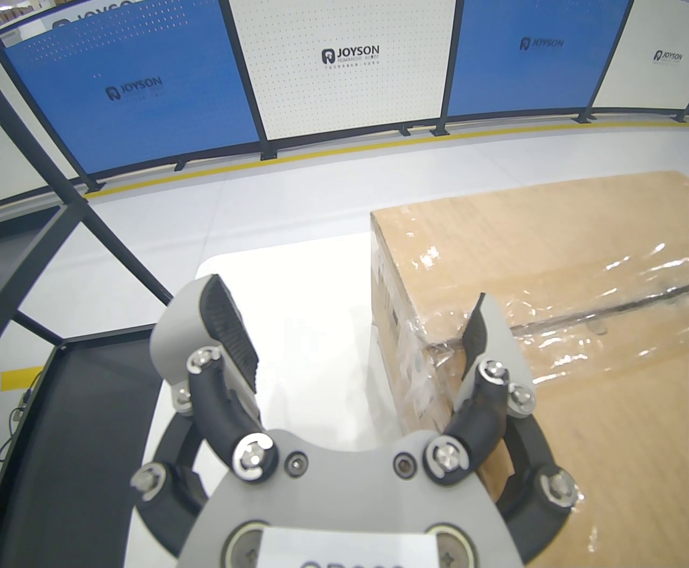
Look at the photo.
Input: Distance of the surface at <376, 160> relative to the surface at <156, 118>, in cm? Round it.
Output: 164 cm
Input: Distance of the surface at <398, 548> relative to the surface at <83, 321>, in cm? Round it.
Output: 170 cm
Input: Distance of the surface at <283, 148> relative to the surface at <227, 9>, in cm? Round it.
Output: 90 cm
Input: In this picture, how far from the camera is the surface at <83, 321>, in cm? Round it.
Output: 115 cm
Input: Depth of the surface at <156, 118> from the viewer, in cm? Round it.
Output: 176 cm
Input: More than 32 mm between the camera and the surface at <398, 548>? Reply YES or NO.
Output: YES
